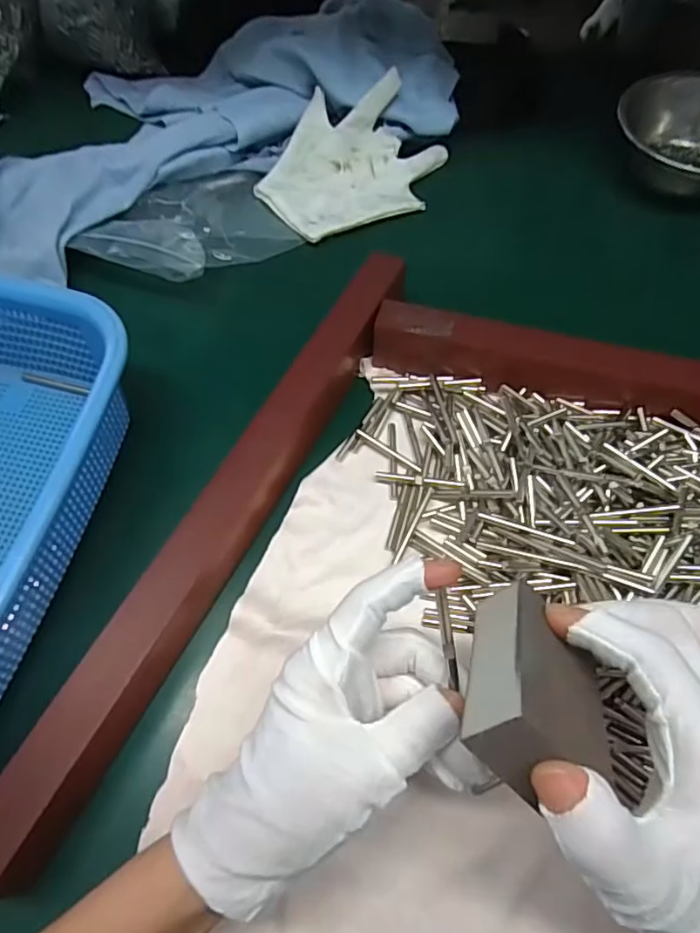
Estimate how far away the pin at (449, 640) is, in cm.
22.5
